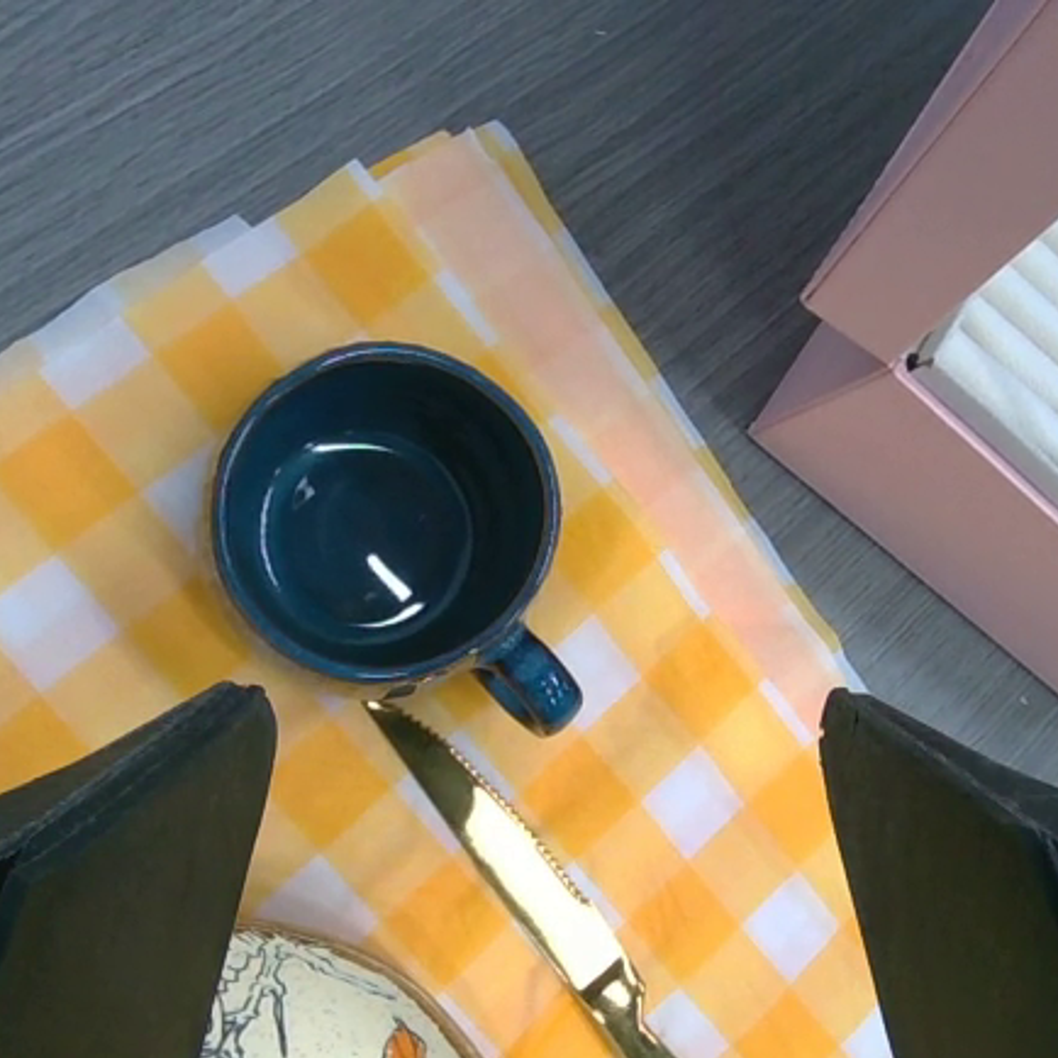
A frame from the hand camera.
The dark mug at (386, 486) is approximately 7.4 cm in width.
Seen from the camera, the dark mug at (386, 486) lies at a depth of 26.6 cm.
